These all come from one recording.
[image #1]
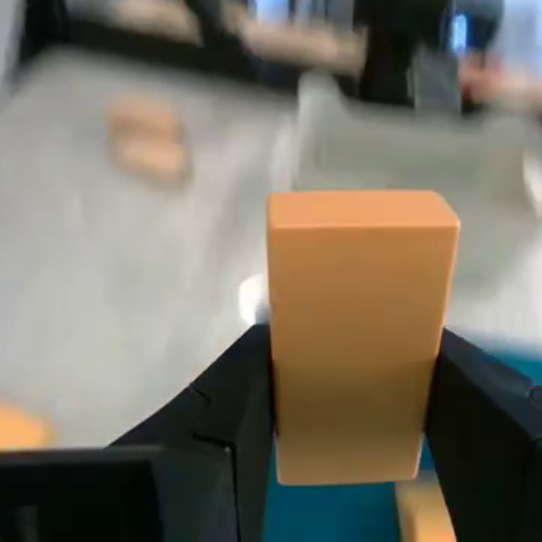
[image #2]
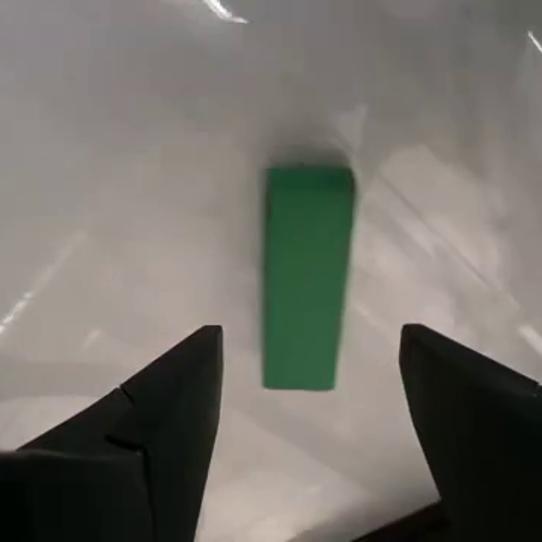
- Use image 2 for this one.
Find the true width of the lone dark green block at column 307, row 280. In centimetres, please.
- 2.5 cm
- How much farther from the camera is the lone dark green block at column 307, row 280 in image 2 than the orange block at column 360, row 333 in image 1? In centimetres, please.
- 6.1 cm
